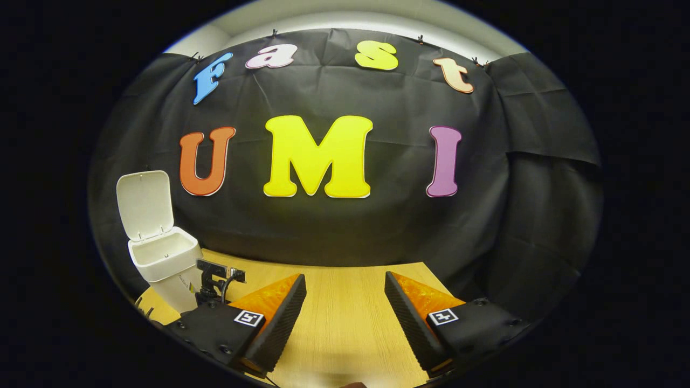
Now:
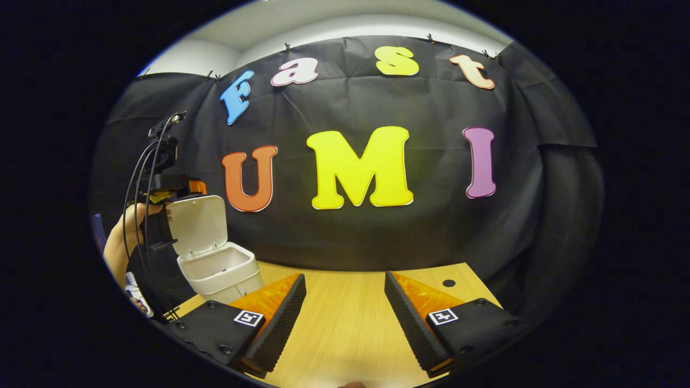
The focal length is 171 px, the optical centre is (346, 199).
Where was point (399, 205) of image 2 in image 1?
[355, 198]
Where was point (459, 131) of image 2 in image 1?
[426, 129]
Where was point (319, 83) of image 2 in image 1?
[292, 69]
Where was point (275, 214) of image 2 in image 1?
[225, 199]
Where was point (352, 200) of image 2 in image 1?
[306, 189]
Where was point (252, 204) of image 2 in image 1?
[203, 187]
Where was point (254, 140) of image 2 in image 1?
[215, 121]
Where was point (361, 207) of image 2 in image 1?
[314, 196]
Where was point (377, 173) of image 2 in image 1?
[335, 162]
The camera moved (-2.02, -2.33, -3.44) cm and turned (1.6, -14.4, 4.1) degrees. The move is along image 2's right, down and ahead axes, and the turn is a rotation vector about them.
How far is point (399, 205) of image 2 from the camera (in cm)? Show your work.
Match in image 1: (355, 198)
Lens distortion: small
Without the rotation = (355, 198) rotated by (-1.6, 14.4, -4.1) degrees = (400, 201)
Disparity in y = 201 - 205 = -4 px, too small to triangulate
Estimated depth ≈ 64.6 cm
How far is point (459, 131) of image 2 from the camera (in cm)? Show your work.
Match in image 1: (426, 129)
Lens distortion: too large to triangulate
Estimated depth ≈ 55.3 cm
